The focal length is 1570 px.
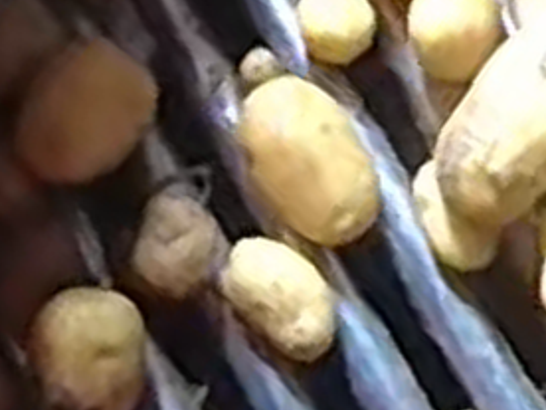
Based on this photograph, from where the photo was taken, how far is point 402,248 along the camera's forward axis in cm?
50.2

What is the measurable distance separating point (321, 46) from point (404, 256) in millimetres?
72

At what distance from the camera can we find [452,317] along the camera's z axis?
49.4 cm

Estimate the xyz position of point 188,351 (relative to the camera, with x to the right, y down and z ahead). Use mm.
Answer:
(-26, 46, 509)

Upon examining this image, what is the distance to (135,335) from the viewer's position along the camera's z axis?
0.478 metres

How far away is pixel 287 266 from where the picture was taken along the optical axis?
0.482 meters

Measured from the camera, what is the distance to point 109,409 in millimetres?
479

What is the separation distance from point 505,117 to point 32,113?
0.141 m

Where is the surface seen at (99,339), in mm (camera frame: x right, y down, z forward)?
(-51, 39, 474)

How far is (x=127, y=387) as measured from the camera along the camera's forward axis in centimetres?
48.1

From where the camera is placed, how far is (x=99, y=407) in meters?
0.477

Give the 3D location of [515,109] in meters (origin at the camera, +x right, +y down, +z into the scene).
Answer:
(0.071, -0.028, 0.455)

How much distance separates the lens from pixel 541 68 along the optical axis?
457mm

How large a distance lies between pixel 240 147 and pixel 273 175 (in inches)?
0.62

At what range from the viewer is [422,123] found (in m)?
0.501
